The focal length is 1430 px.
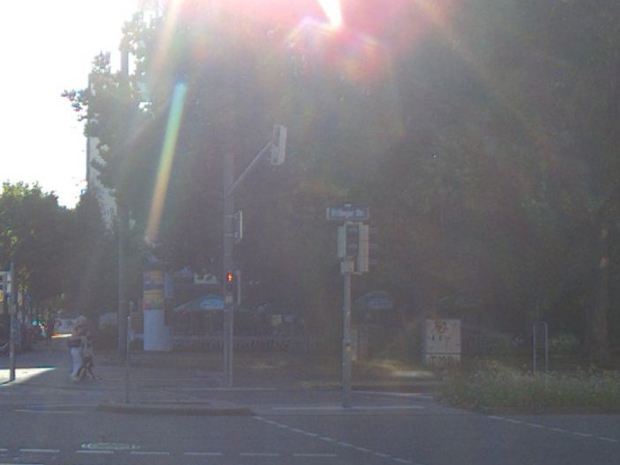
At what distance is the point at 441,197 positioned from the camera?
4396cm

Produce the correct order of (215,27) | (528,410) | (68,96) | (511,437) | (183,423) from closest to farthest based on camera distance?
1. (511,437)
2. (183,423)
3. (528,410)
4. (215,27)
5. (68,96)

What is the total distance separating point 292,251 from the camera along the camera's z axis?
1881 inches

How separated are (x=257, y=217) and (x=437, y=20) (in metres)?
7.78

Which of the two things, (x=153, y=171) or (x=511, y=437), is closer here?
(x=511, y=437)

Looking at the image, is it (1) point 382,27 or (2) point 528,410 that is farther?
(1) point 382,27

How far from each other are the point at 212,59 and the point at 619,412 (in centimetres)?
2519

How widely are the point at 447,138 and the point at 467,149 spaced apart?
82 centimetres

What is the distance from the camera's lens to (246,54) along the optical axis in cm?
4574

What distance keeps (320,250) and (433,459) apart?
2723 cm

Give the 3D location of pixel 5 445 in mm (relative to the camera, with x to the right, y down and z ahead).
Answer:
(-3907, 2621, 18081)

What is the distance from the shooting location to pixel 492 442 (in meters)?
20.0

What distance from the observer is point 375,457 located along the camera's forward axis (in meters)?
17.8

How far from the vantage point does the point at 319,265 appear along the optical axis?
48.8 m

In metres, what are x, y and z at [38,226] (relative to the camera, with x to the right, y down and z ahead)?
(-14.14, -0.36, 74.03)

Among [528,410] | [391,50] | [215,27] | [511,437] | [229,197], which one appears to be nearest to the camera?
[511,437]

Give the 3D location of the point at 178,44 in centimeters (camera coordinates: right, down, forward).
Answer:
(-447, -608, 4896)

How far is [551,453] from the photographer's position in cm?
1875

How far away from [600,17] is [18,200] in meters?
39.1

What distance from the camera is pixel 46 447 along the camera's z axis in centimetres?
1808

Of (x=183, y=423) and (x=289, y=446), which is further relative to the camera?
(x=183, y=423)

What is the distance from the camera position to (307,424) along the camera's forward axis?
22.4 m

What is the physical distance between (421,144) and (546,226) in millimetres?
10701
